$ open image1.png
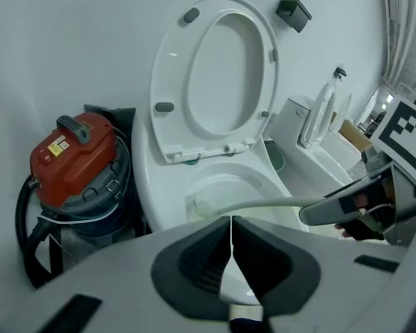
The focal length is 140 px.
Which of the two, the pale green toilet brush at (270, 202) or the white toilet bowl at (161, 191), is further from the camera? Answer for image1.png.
white toilet bowl
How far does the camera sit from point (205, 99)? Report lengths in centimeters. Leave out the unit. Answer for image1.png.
32
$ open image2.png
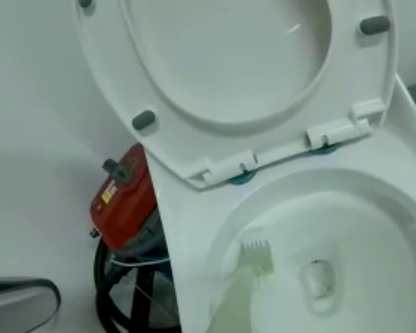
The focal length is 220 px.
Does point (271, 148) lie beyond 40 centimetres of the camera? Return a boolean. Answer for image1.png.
True
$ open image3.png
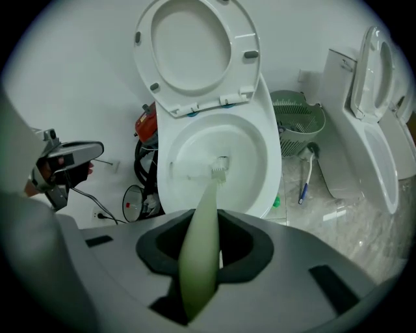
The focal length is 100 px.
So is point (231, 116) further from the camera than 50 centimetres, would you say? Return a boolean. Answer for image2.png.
False
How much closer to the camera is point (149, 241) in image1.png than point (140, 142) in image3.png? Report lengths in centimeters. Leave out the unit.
63
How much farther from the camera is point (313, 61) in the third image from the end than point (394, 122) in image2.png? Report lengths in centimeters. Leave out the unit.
45
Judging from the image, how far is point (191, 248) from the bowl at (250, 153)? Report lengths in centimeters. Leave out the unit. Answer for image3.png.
33
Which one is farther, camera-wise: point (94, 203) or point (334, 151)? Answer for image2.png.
point (94, 203)
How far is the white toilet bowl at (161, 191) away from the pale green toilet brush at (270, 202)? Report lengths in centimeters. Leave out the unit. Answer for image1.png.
23
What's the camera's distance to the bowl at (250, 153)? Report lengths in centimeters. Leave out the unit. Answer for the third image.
33
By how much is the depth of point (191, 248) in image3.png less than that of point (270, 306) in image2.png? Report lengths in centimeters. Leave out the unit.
27
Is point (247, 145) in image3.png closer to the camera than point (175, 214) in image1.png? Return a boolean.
False
